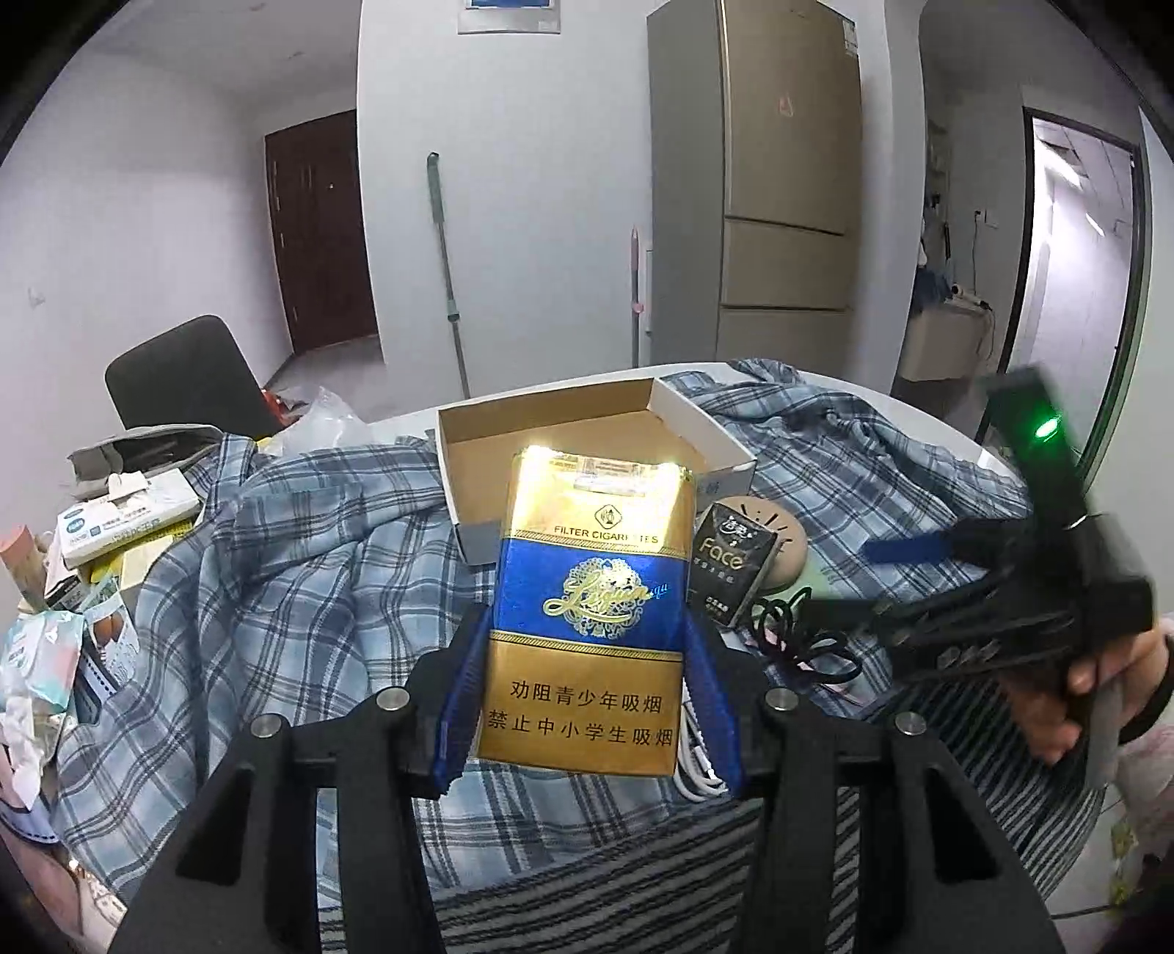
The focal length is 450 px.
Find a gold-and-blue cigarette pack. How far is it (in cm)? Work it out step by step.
Pixel: (596, 534)
Opposite edges: (494, 602), (681, 620)
Size in pixels = √((681 − 494)² + (620 − 602)²) = 188 px
Real size ≈ 4.7 cm
Distance = focal length × real size / size in pixels = 450 × 4.7 / 188 = 11.2 cm
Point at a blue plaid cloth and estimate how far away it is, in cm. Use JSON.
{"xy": [320, 574], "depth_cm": 27.8}
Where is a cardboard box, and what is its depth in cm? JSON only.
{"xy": [642, 422], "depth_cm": 47.7}
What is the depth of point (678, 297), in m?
1.325
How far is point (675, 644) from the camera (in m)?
0.108
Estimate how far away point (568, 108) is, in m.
1.040
